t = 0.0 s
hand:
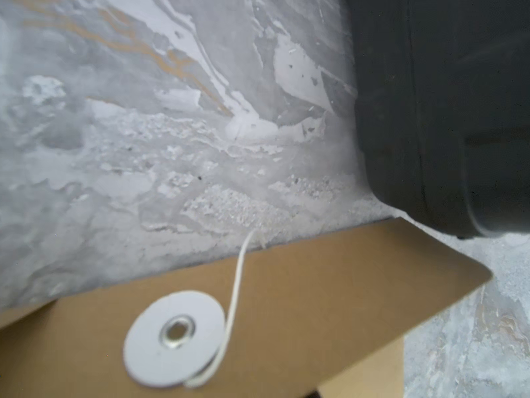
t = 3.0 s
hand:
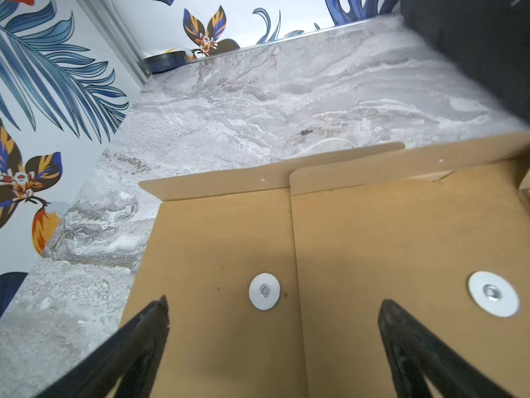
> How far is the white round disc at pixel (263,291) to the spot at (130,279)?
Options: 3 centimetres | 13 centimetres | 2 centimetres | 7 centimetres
13 centimetres
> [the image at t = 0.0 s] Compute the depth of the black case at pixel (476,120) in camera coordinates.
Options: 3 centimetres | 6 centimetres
6 centimetres
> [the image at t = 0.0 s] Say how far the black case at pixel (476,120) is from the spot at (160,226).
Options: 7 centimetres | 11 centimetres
11 centimetres
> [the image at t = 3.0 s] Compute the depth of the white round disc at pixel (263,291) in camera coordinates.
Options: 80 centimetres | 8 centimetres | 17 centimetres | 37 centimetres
17 centimetres
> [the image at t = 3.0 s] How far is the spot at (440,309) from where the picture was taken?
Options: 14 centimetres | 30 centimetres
14 centimetres
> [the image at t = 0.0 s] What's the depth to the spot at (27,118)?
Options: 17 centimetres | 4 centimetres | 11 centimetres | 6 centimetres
6 centimetres
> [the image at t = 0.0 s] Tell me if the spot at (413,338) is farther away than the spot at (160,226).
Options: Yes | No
Yes
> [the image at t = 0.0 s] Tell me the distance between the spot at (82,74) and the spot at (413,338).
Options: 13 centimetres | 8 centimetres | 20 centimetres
20 centimetres
